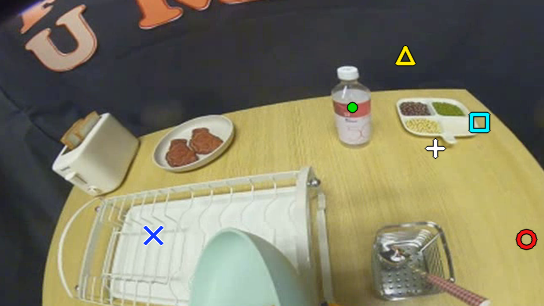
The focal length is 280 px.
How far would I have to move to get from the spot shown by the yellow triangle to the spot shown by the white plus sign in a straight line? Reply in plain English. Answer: Straight-line distance, the spot shown by the yellow triangle to the spot shown by the white plus sign: 32.1 centimetres.
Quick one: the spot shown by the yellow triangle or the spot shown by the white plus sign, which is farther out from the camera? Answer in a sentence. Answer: Of the two, the spot shown by the white plus sign and the spot shown by the yellow triangle, the farther is the spot shown by the yellow triangle.
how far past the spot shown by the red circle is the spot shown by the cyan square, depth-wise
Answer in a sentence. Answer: Measured from the camera, the spot shown by the cyan square sits behind the spot shown by the red circle by 20.2 centimetres.
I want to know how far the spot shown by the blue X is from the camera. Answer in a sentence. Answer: The depth of the spot shown by the blue X is 47.3 centimetres.
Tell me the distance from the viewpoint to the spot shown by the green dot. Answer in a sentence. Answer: The camera's distance to the spot shown by the green dot comes out to 42.8 centimetres.
